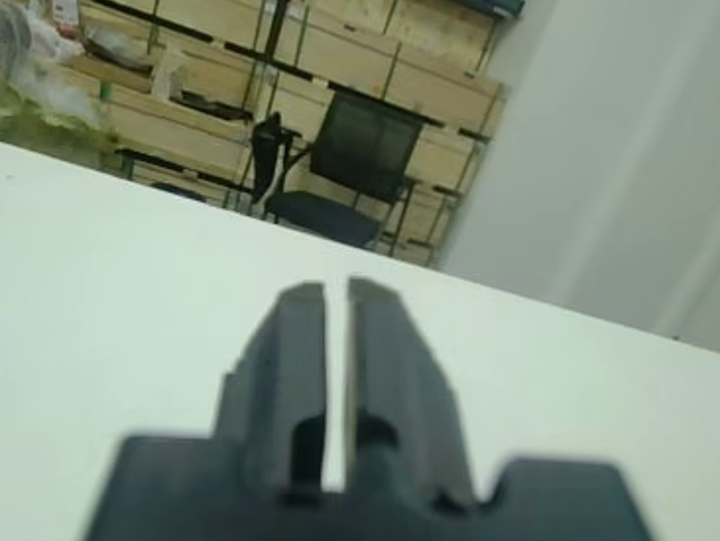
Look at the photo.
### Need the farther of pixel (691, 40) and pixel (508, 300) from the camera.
Probably pixel (691, 40).

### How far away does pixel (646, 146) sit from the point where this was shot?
Roughly 9.0 feet from the viewpoint.

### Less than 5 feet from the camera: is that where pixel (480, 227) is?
No

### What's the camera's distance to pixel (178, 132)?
Close to 8.6 feet.

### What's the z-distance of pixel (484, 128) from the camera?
Roughly 9.6 feet.

